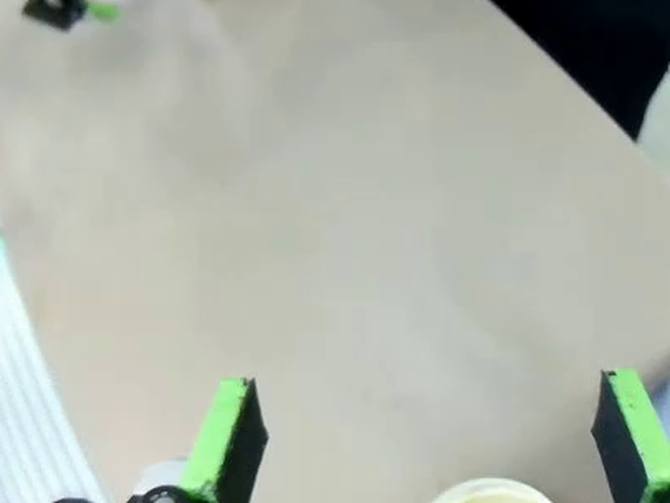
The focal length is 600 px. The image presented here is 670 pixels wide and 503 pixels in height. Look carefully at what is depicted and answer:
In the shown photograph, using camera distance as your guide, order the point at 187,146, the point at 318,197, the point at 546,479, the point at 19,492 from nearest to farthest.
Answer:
the point at 546,479 < the point at 318,197 < the point at 187,146 < the point at 19,492

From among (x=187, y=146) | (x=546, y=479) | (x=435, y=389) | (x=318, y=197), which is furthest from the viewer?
(x=187, y=146)

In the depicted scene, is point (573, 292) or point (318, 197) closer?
point (573, 292)

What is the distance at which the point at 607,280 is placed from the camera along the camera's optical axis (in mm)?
472

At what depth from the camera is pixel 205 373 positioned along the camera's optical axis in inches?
21.62

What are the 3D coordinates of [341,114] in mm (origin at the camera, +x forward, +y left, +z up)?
(584, -5, 134)

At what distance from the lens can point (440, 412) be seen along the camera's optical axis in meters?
0.48

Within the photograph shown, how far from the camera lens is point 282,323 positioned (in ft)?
1.78

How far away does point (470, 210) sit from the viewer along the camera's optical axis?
52.3cm

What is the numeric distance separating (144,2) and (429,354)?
56.5 cm

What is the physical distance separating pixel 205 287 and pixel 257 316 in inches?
2.47

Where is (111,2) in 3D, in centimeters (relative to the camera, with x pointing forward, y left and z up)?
(73.1, 30.9, 33.0)

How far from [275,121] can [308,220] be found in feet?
0.38

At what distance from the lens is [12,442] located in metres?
0.75

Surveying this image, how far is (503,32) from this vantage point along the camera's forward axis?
1.844ft

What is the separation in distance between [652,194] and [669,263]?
0.214ft

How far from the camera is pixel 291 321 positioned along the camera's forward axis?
539 millimetres

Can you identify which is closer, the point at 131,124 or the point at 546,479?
the point at 546,479

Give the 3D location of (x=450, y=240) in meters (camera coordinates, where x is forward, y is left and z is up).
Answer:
(0.520, -0.101, 0.009)

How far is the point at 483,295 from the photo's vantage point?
0.50 metres

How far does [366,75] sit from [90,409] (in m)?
0.44

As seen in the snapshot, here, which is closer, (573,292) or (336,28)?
(573,292)

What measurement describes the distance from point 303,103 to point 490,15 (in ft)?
0.70
